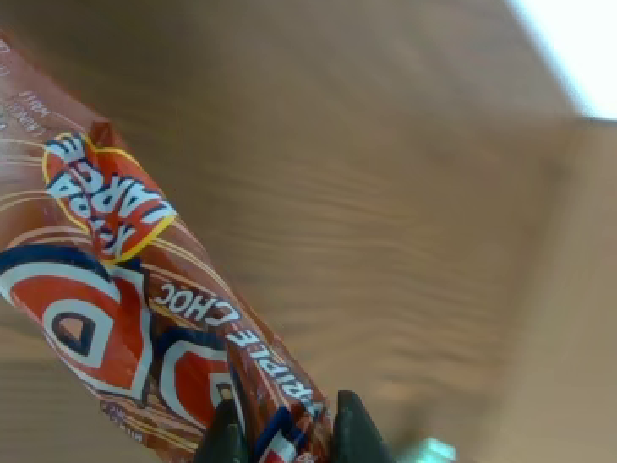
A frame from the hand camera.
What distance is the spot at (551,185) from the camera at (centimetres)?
62.5

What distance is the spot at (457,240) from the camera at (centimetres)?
49.6

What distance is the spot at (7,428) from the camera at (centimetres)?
23.6

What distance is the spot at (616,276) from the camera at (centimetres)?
60.0

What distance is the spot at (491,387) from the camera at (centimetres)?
61.8

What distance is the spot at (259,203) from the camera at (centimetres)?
32.0

